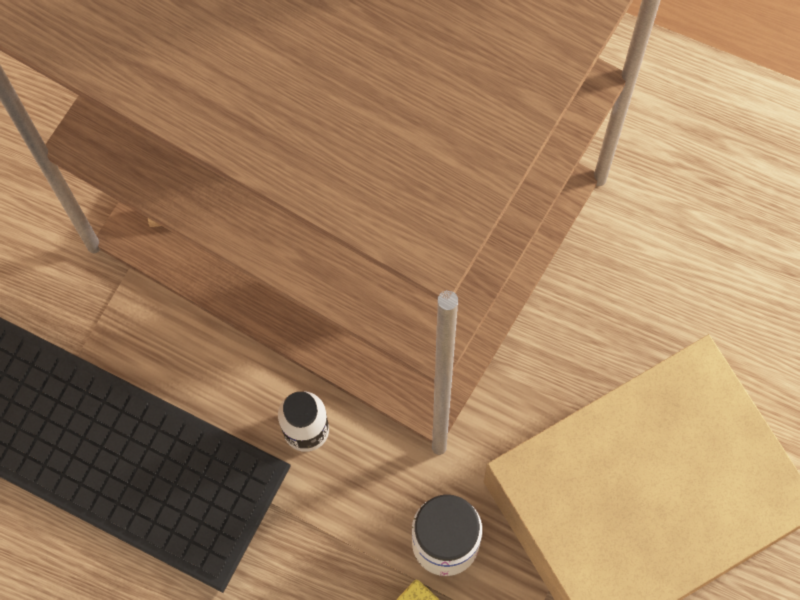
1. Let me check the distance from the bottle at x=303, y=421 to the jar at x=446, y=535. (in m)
Approximately 0.16 m.
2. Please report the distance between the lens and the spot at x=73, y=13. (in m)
Approximately 1.28 m.
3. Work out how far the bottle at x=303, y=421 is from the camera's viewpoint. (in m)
That's 1.64 m.
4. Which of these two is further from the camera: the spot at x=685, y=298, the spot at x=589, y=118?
Farther: the spot at x=685, y=298
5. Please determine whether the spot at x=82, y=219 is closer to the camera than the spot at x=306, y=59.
No.
